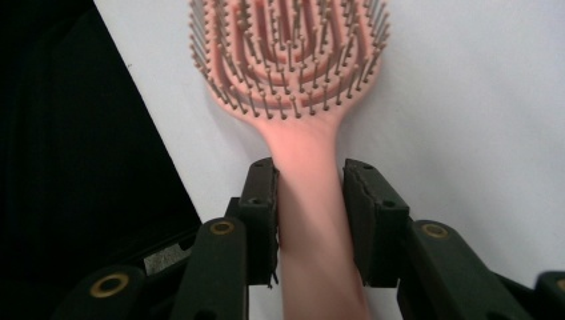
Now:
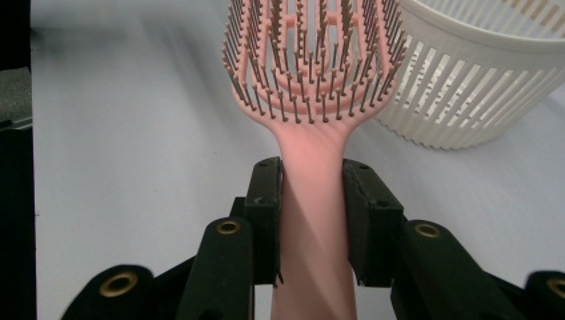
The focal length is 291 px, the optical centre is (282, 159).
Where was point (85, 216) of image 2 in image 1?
out of view
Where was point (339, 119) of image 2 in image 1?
moved
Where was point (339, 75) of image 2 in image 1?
moved
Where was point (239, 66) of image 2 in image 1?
moved
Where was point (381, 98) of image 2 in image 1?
moved
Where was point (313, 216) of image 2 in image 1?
moved
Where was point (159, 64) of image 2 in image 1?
out of view
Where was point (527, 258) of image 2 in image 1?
out of view
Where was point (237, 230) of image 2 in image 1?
on the gripper
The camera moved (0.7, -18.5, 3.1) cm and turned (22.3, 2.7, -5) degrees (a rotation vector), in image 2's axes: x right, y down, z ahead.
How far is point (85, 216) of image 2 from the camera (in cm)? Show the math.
In image 1: out of view, so can't triangulate
Depth ≈ 20.0 cm
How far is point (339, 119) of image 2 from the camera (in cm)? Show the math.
In image 1: it moved, so can't triangulate
Depth ≈ 10.2 cm
